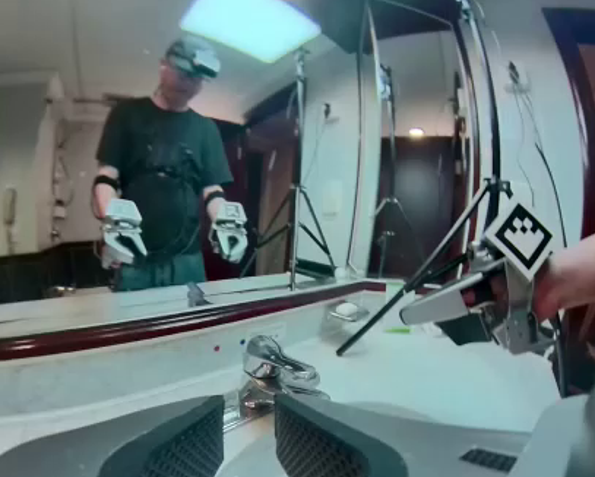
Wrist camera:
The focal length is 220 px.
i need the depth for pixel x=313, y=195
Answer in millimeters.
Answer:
1142
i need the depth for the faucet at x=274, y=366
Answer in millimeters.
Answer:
256
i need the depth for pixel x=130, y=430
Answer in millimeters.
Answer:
44
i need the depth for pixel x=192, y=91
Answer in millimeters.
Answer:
769
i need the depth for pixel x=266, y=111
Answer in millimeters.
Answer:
1755
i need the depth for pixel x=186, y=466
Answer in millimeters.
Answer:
50
